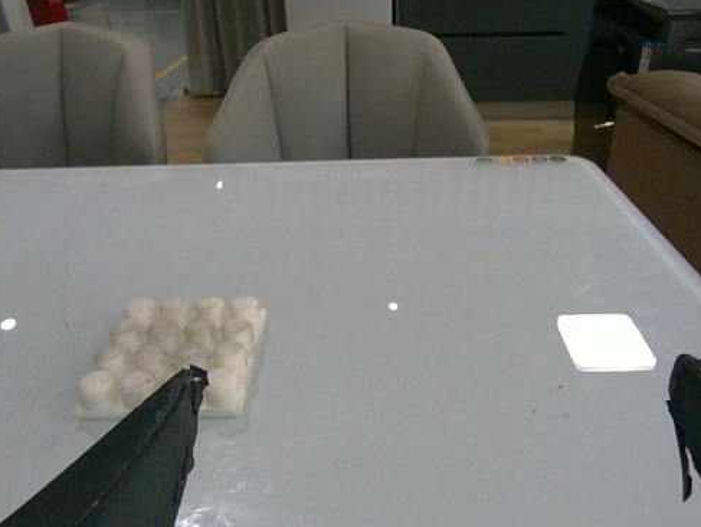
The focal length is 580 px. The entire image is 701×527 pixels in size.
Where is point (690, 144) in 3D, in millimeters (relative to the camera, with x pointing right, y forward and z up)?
(765, 1256, 267)

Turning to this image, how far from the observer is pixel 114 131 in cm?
102.2

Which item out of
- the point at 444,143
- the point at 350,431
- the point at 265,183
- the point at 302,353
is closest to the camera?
the point at 350,431

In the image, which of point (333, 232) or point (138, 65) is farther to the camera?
point (138, 65)

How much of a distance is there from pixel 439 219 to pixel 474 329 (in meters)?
0.218

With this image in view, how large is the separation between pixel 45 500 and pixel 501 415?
0.406 metres

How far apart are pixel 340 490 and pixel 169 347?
0.666 feet

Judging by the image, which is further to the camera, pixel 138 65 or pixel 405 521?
pixel 138 65

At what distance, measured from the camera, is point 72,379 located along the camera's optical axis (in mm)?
479

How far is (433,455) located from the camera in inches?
16.12

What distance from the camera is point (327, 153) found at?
1039 mm

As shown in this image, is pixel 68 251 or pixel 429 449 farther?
pixel 68 251

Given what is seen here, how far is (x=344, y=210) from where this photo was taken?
747 millimetres

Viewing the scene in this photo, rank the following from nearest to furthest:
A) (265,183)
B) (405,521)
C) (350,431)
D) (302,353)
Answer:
(405,521) → (350,431) → (302,353) → (265,183)

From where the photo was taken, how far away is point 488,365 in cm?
48.7

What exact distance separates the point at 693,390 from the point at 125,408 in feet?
1.442

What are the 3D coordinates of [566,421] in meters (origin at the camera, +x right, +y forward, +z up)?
(0.163, 0.431, -0.119)

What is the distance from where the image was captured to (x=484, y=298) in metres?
0.570

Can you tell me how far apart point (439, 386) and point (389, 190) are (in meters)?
0.381

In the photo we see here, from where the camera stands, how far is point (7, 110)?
1.054m

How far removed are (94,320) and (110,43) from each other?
0.673 meters

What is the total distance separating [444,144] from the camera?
96.3cm

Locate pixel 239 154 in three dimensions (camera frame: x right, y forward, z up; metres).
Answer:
(-0.184, 0.953, 0.181)
